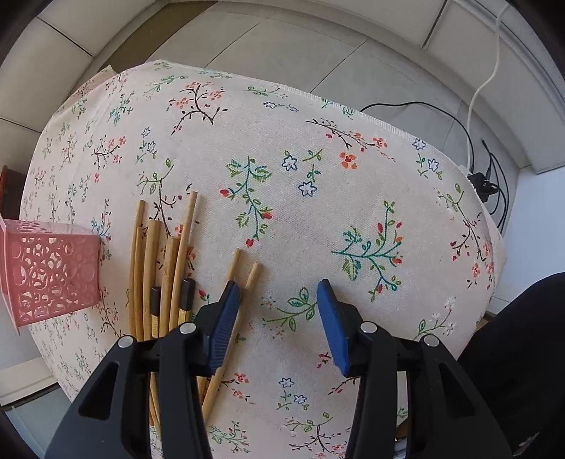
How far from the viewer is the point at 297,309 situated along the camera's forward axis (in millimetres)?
120

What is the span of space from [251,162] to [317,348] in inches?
4.69

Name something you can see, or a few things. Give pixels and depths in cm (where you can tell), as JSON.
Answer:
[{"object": "table", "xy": [318, 148], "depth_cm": 11.8}, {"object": "adapter", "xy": [484, 184]}, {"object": "basket", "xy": [49, 272]}]

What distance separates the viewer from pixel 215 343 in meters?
0.07

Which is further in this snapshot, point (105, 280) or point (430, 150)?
point (105, 280)

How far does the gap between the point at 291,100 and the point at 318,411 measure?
229mm

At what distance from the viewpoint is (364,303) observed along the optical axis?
4.50 inches

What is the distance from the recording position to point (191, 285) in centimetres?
12.7

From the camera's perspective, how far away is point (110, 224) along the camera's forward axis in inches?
5.60

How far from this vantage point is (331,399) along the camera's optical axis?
11.5cm

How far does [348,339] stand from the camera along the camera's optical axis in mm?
69

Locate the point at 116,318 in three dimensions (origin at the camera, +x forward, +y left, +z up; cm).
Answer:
(14.1, 14.2, -7.4)

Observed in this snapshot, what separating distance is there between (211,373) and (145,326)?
0.340 feet

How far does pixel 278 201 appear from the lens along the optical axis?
0.12 m

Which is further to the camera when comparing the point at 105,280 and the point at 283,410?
the point at 105,280

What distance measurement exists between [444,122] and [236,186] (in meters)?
0.50

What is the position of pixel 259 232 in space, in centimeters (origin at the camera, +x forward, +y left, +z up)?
(12.4, 1.1, 0.1)
